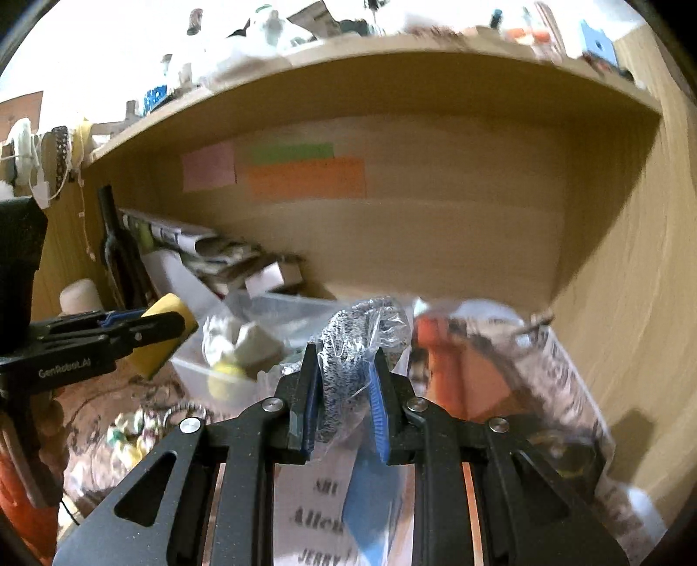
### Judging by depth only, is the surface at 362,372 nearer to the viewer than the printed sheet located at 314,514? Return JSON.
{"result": true}

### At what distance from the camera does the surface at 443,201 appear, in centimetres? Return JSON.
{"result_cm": 34.9}

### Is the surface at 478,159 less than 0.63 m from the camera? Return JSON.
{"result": true}

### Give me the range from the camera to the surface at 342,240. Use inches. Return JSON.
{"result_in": 16.6}

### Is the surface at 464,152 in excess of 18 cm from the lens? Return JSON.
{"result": true}

